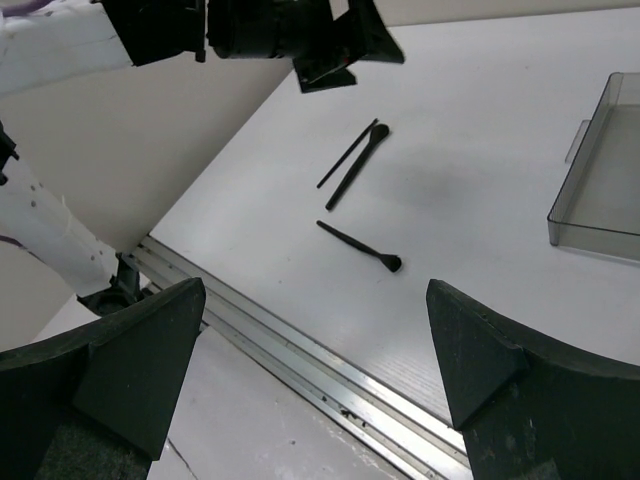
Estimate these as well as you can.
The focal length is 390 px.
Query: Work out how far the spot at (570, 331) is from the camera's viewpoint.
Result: It's about 39.3cm away.
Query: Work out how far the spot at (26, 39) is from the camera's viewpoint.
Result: It's about 31.9cm away.
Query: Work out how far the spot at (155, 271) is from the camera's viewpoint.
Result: It's about 76.6cm away.
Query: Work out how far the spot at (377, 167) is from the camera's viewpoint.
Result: It's about 65.3cm away.
